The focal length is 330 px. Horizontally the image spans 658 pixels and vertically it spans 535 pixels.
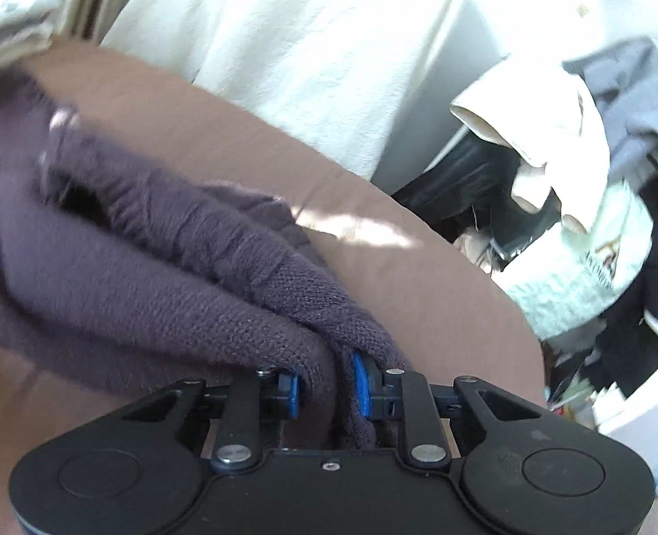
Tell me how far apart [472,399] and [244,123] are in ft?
1.975

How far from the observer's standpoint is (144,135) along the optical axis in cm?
39.0

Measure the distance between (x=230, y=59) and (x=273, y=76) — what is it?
0.354 feet

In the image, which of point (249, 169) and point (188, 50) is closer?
point (249, 169)

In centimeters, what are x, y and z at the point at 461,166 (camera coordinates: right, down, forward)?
(32.0, -24.6, 71.5)

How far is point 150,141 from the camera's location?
389mm

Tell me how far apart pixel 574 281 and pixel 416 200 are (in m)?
0.508

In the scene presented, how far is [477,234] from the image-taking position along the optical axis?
868 mm

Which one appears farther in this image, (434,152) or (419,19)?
(434,152)

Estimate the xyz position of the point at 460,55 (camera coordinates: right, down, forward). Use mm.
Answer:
(353, -579, 691)

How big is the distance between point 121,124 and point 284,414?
490 millimetres

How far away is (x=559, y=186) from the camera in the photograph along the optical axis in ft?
1.839

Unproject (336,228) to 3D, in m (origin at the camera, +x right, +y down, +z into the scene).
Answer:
(0.011, -0.057, 0.474)

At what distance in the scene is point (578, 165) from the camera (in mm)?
540

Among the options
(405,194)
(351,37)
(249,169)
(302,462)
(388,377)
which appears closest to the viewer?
(302,462)

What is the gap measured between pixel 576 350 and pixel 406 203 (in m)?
1.121

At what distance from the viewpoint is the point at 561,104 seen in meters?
0.548

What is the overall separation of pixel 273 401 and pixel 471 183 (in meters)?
0.785

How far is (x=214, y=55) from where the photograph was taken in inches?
23.21

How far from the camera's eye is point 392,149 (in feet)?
2.774

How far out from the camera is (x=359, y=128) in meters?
0.674

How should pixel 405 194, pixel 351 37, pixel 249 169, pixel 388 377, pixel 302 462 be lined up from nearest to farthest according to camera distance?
pixel 302 462, pixel 388 377, pixel 249 169, pixel 351 37, pixel 405 194

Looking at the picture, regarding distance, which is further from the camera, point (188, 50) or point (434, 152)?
point (434, 152)
